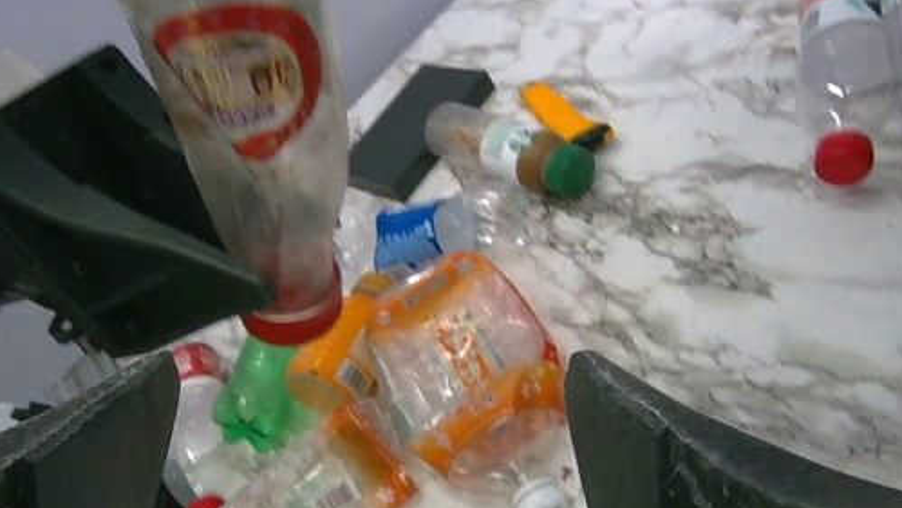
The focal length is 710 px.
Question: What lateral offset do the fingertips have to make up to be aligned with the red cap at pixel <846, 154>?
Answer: right by 28 centimeters

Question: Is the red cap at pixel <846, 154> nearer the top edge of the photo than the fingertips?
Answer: yes

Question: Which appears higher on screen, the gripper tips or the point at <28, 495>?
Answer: the gripper tips

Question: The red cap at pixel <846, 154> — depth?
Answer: 43 centimeters

